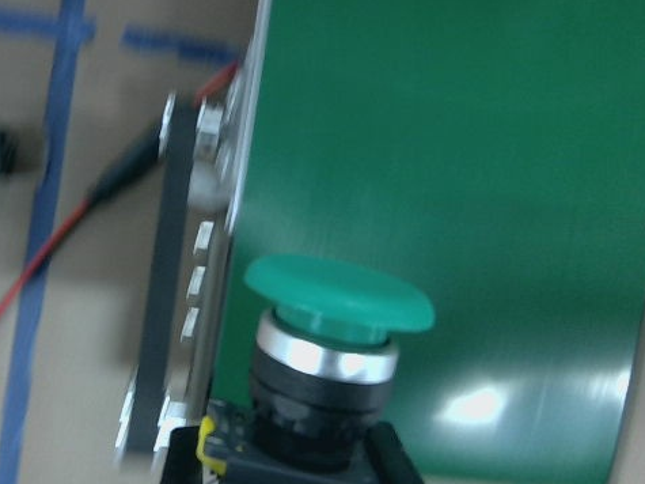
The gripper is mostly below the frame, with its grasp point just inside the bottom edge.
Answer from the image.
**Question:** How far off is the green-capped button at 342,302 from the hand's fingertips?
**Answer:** Around 70 millimetres, I'd say.

